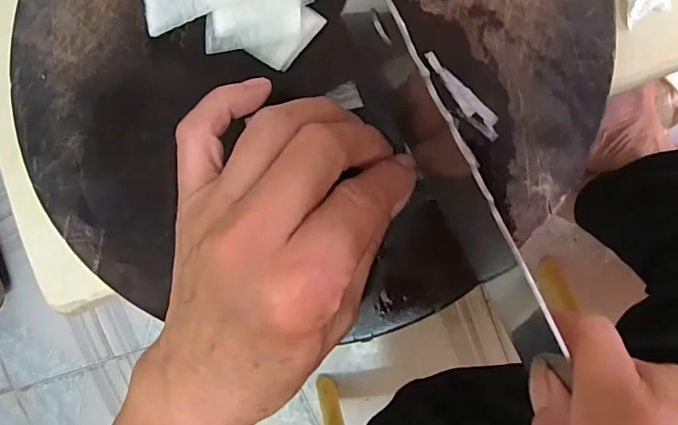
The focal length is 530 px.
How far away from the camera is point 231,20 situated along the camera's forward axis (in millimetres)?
217

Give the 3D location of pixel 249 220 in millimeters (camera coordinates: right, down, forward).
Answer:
(-28, 3, 164)

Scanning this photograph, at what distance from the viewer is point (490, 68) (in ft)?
0.687

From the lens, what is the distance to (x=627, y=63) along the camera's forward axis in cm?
23.5

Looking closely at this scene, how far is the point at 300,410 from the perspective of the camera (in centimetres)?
78.9

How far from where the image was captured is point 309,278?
15.7 cm

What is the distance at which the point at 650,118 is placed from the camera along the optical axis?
46.0cm

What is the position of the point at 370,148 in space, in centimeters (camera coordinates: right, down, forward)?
(1.1, -2.3, 19.1)

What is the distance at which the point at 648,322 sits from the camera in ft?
1.002

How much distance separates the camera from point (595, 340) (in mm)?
135

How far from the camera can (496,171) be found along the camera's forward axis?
214mm

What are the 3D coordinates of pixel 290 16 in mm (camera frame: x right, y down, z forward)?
(-22, -82, 211)
